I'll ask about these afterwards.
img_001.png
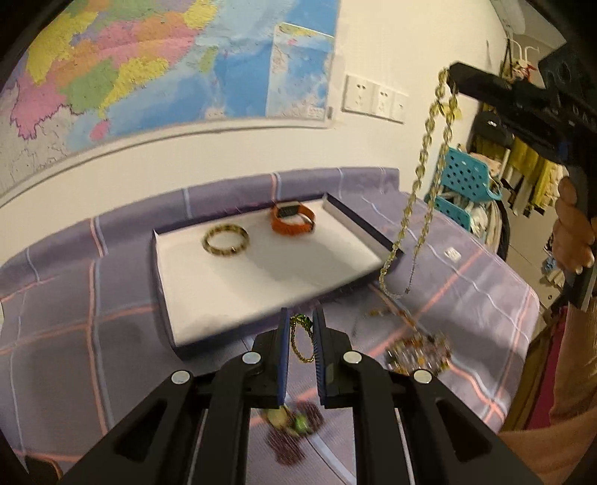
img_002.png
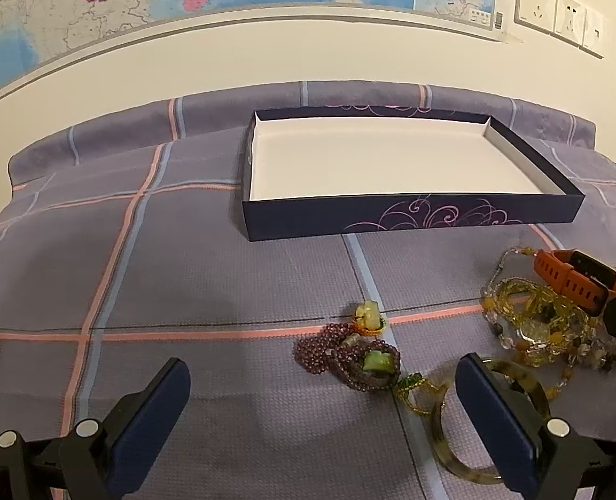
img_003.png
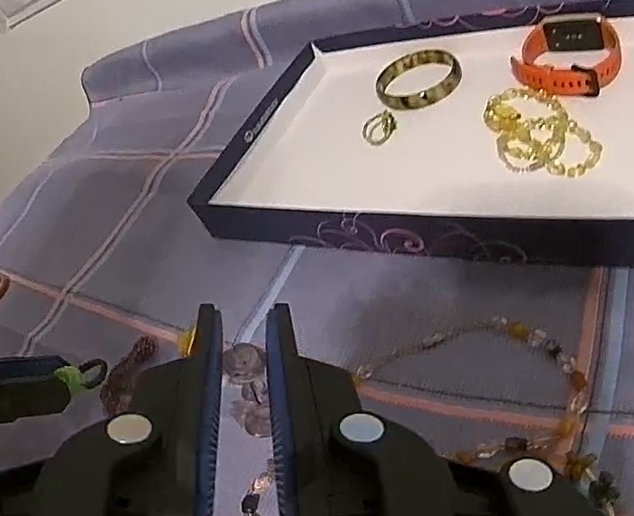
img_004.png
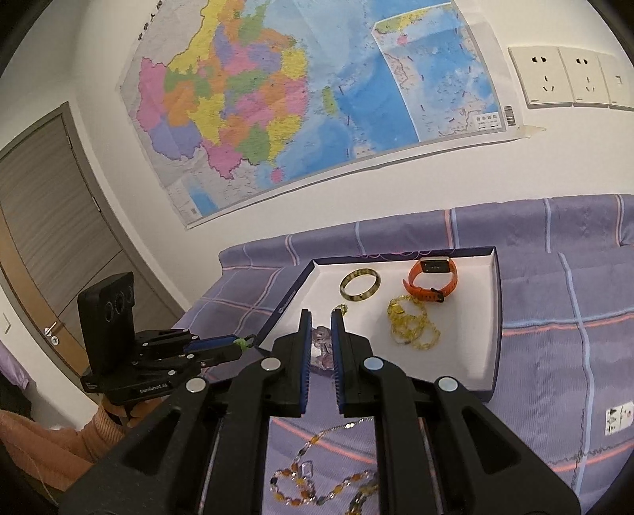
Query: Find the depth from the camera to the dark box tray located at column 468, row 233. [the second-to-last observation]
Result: In camera coordinates, the dark box tray located at column 468, row 233 has a depth of 24.1 centimetres.
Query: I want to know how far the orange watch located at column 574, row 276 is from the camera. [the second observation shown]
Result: The z-distance from the camera to the orange watch located at column 574, row 276 is 14.3 centimetres.
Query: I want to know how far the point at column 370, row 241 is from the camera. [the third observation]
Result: The distance between the lens and the point at column 370, row 241 is 27.8 centimetres.
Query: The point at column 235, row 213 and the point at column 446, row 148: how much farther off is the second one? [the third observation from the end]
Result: Depth-wise, the point at column 446, row 148 exceeds the point at column 235, row 213 by 8.5 centimetres.
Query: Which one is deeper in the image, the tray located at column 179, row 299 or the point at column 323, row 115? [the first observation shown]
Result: From the camera's viewpoint, the farther of the point at column 323, row 115 and the tray located at column 179, row 299 is the point at column 323, row 115.
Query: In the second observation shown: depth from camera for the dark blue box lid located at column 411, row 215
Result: The dark blue box lid located at column 411, row 215 sits 21.8 centimetres from the camera.
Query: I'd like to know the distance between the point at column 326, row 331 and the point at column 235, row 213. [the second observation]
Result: The Euclidean distance from the point at column 326, row 331 to the point at column 235, row 213 measures 12.5 centimetres.
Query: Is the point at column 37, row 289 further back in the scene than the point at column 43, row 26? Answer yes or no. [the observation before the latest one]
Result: No.
